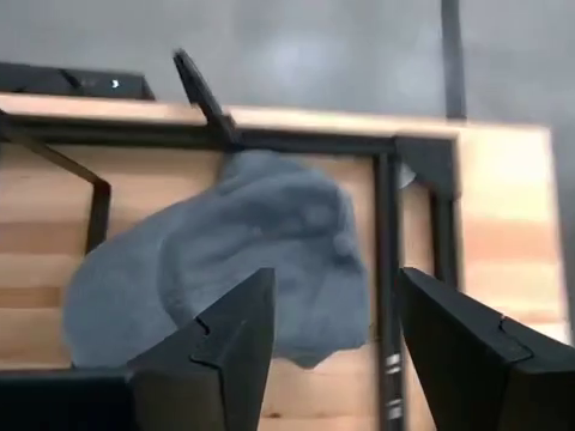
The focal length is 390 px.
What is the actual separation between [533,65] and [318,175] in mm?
1496

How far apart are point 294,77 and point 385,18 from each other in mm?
418

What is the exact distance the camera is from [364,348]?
0.343 m

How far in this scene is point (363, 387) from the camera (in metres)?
0.338

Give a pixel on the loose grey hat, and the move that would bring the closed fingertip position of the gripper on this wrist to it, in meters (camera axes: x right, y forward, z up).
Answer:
[234,269], offset (-0.056, 0.191, -0.023)

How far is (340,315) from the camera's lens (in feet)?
0.949

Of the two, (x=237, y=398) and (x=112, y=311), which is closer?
(x=237, y=398)

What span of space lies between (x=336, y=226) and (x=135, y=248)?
6.19 inches

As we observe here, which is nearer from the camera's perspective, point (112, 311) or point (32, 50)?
point (112, 311)

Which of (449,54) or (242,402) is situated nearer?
(242,402)

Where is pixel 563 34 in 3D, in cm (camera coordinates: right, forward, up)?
(107.0, 143.6, 70.3)

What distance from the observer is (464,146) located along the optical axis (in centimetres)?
37.4

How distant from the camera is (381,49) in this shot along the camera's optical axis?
134.4 centimetres

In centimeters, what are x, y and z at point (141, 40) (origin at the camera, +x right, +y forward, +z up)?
(-47.3, 127.6, 57.2)

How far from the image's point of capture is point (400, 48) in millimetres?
1353

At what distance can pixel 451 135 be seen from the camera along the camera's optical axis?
372 millimetres

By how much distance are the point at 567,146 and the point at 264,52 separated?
3.714ft

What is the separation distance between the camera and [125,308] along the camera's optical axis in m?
0.294
